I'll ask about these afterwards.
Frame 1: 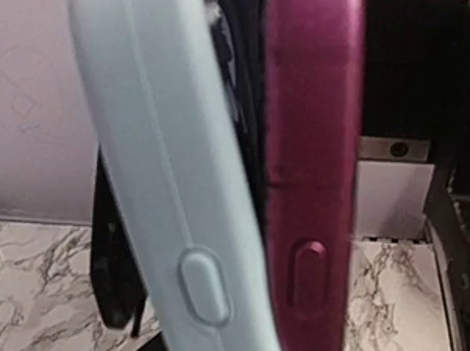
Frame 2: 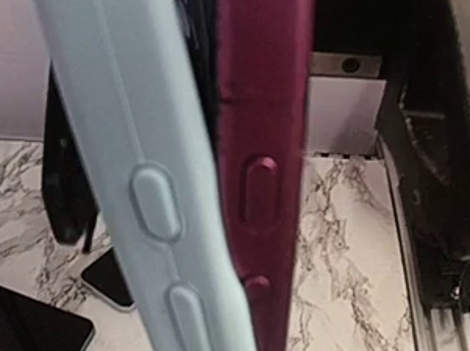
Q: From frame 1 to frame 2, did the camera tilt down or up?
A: Down.
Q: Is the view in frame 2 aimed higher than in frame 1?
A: No.
